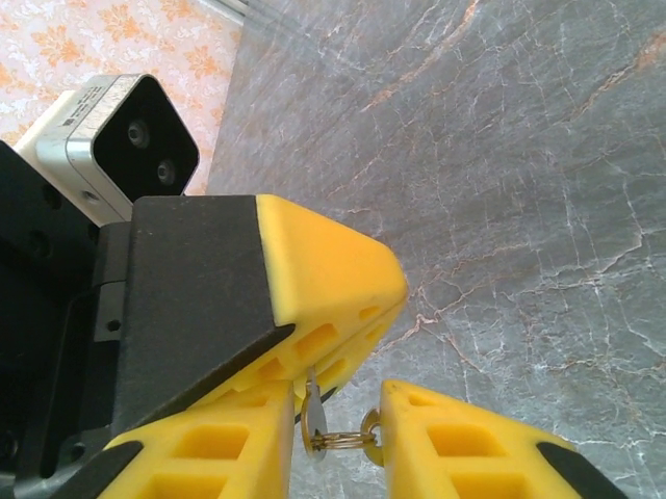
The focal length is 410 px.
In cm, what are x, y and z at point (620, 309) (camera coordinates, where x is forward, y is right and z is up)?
(14.3, 10.1, -2.2)

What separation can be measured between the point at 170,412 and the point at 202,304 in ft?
0.07

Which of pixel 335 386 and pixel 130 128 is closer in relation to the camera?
pixel 335 386

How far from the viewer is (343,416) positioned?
247 mm

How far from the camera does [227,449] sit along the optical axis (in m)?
0.07

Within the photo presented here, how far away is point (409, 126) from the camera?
25.7 centimetres

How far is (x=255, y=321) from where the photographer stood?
0.252ft

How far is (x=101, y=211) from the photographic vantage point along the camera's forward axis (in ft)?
0.46

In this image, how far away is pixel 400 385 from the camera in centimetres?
8.7

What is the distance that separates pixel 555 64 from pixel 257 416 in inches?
7.70

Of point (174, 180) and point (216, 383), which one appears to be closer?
point (216, 383)

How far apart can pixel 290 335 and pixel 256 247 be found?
0.02 meters

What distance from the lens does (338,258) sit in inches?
3.64

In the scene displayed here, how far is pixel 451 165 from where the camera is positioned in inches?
8.75

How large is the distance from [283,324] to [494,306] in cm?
13.4

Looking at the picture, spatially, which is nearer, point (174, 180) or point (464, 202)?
point (174, 180)

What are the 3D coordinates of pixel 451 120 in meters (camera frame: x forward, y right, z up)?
(0.229, 0.064, 0.071)

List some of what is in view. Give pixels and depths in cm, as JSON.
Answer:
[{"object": "key", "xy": [313, 411], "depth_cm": 9.4}]
